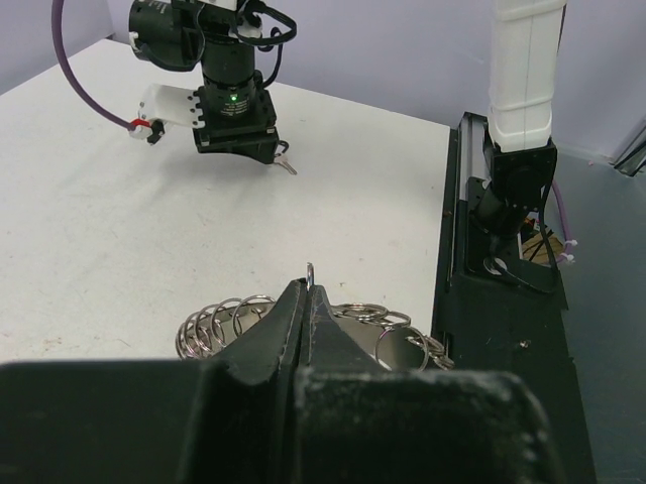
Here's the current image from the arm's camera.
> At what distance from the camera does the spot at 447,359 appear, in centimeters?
I'd estimate 40 centimeters.
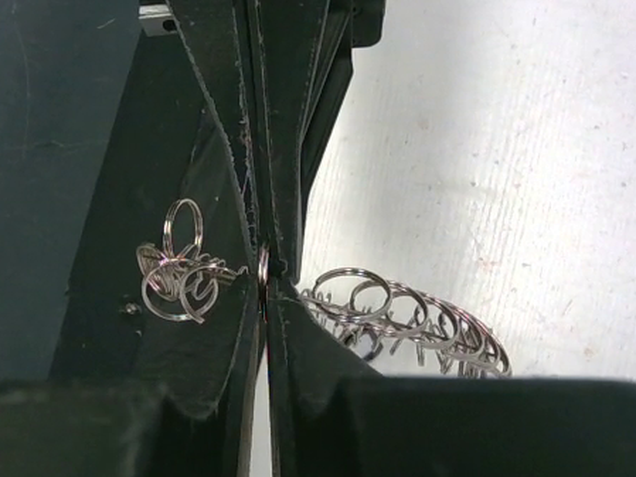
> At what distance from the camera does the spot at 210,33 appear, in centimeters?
I'd estimate 12 centimeters.
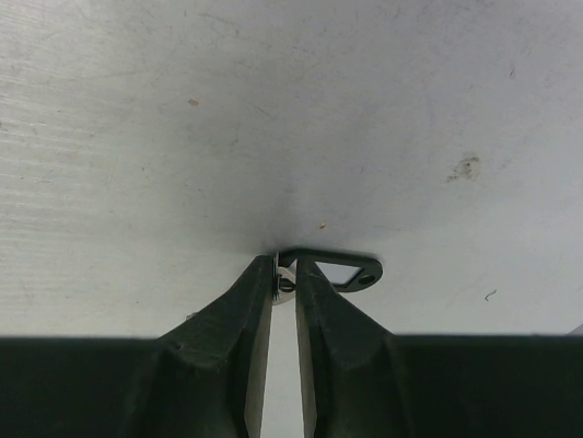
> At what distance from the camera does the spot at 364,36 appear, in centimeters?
I'd estimate 10 centimeters.
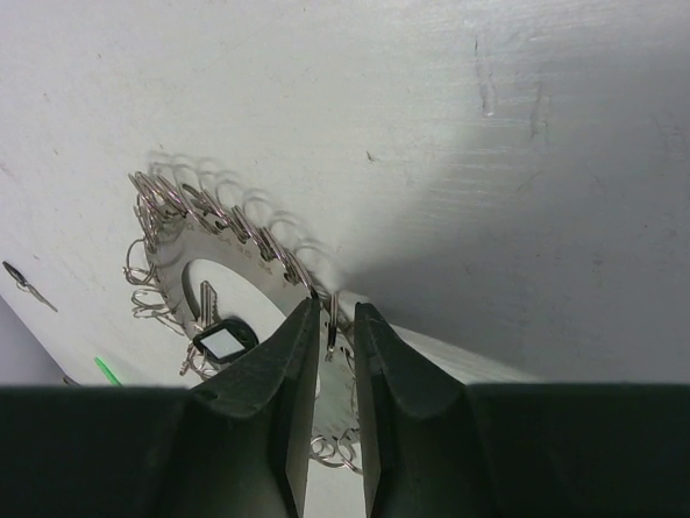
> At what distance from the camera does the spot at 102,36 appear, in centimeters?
I'd estimate 15 centimeters.
